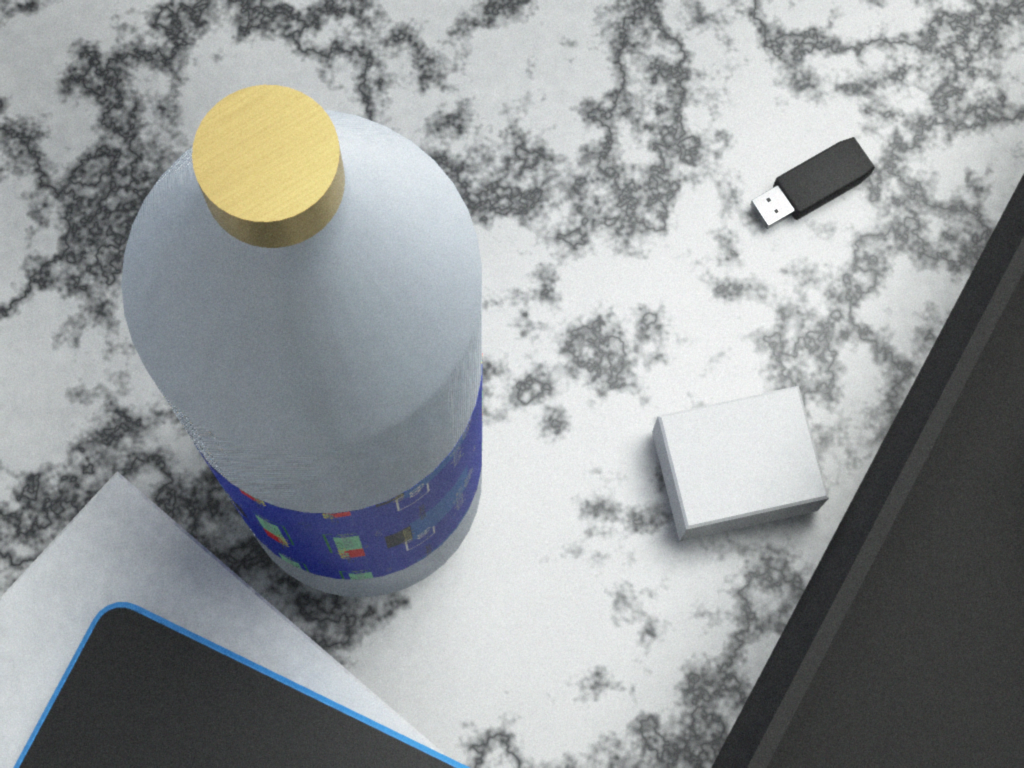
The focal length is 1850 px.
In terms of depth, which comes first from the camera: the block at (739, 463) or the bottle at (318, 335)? The closer one is the bottle.
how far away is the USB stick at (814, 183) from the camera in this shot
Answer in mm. It's roughly 701 mm from the lens.
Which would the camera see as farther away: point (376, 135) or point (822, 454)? Point (822, 454).
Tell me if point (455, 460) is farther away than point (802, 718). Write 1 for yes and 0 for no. 0
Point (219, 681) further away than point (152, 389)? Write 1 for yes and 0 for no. 0
